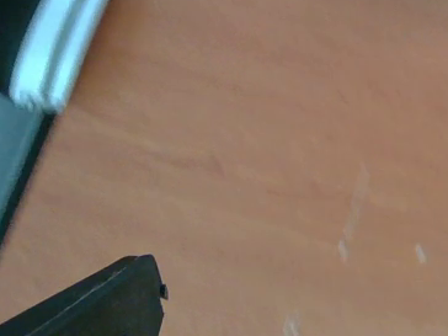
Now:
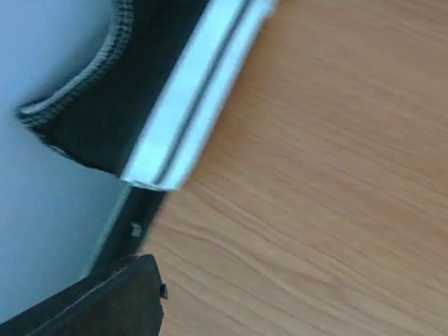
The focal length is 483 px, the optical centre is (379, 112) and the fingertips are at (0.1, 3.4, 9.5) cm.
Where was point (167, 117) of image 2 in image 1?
[44, 32]
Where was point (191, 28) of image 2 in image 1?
out of view
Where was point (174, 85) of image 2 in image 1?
[47, 5]
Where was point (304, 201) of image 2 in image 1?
[180, 101]
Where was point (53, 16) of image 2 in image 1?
out of view
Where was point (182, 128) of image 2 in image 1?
[60, 40]
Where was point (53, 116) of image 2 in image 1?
out of view
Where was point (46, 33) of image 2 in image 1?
out of view
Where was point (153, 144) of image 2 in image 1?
[34, 56]
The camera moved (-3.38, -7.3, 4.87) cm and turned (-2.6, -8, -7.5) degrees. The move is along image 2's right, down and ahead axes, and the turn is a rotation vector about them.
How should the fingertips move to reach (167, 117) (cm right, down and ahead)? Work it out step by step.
Same point in image 1: (44, 32)
Lens distortion: small
With the camera's turn undone = (44, 32) rotated by (2.6, 8, 7.5) degrees = (146, -19)
Shift in y = -19 - 117 = -136 px
Pixels from centre = -19 - 112 = -131 px
Depth = (focal length × move down - pixels from centre × move ahead) / shift = (483 × (-7.3) - (-131) × 4.87) / (-136) = (-3525.9 - (-637.97)) / (-136) = -2887.93 / (-136) = 21.2 cm
Right of the camera = (x - centre x) × depth / focal length = (167 - 379) × 21.2 / 483 = -9.3 cm
Down from the camera = (y - centre y) × depth / focal length = (117 - 112) × 21.2 / 483 = 0.2 cm
Offset = (right, down, depth) - fingertips = (-9.3, 0.2, 21.2) - (0.1, 3.4, 9.5) = (-9.4, -3.2, 11.7) cm
Is that point where the fingertips would close? no
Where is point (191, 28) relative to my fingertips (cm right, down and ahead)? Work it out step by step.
Same point in image 1: out of view, so can't triangulate
Depth ≈ 21.1 cm
Right of the camera = (x - centre x) × depth / focal length = (191 - 379) × 21.1 / 483 = -8.2 cm
Down from the camera = (y - centre y) × depth / focal length = (28 - 112) × 21.1 / 483 = -3.7 cm
Offset = (right, down, depth) - fingertips = (-8.2, -3.7, 21.1) - (0.1, 3.4, 9.5) = (-8.3, -7.1, 11.6) cm
Is that point where the fingertips would close? no
